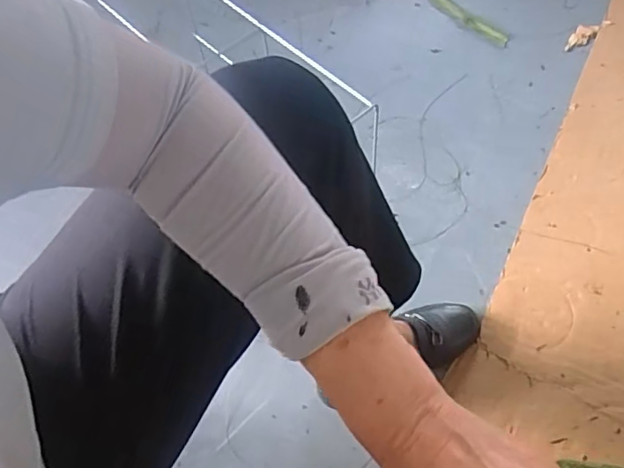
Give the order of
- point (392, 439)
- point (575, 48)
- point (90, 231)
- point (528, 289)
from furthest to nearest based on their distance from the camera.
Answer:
point (575, 48), point (528, 289), point (90, 231), point (392, 439)

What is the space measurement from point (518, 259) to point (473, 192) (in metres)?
0.142

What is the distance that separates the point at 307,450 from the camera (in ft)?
2.317

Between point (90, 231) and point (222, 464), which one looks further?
point (222, 464)

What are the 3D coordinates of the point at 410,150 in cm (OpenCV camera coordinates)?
(17.4, -14.6, 94.7)

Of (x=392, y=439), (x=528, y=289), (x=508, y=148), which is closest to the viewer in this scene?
(x=392, y=439)

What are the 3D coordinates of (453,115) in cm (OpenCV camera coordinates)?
(26.1, -21.8, 98.5)

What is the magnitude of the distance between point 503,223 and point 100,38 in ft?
2.392

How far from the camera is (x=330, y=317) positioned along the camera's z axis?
28.0 cm

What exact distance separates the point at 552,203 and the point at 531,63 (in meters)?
0.337

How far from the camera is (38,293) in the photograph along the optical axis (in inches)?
15.21

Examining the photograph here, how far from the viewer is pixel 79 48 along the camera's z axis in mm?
249

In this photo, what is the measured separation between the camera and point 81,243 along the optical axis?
0.376 m

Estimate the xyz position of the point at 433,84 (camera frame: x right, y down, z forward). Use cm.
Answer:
(23.4, -28.6, 103.3)

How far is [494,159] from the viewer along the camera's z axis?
0.920 m

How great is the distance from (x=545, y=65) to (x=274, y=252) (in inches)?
37.44

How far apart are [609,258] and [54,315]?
76.5 cm

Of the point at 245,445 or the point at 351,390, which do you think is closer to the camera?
the point at 351,390

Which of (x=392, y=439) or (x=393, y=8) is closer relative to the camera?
(x=392, y=439)

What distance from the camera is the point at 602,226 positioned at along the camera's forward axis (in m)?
0.837

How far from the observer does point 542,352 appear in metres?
0.738

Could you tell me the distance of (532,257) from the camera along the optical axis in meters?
0.822

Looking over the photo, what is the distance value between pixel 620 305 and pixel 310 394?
0.469 meters
